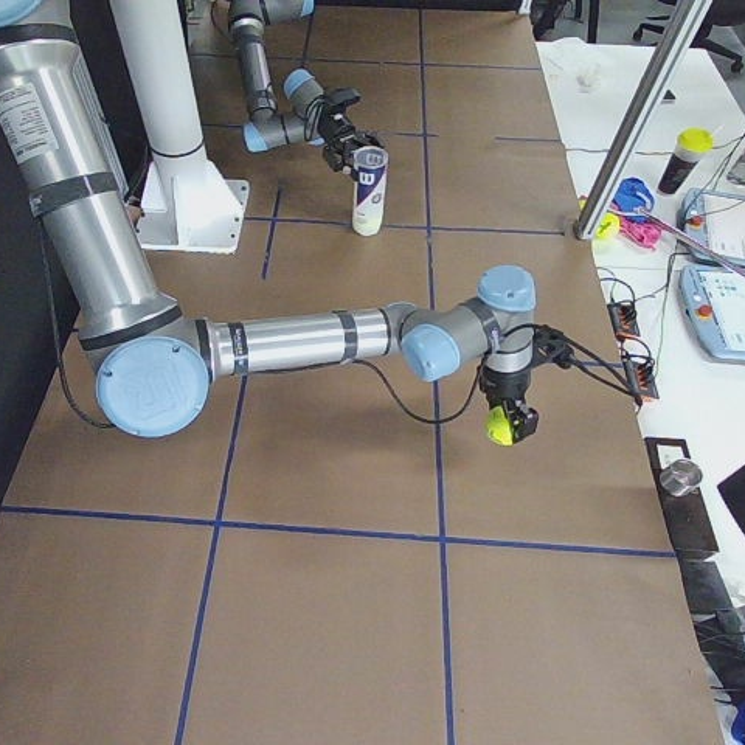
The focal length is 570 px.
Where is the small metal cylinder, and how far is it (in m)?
(679, 478), 1.080 m
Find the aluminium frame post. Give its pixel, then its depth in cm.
(677, 44), 103.7 cm
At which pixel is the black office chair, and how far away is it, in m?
(702, 38), 1.021 m
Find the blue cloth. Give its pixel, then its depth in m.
(634, 194), 1.689 m
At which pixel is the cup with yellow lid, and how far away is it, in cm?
(691, 143), 156.2 cm
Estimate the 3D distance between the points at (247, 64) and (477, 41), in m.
0.988
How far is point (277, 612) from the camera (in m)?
0.937
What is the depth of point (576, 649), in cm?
90.8
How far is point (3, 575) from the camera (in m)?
0.974
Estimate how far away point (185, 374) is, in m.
0.618
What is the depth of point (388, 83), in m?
1.863
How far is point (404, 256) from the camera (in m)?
1.410
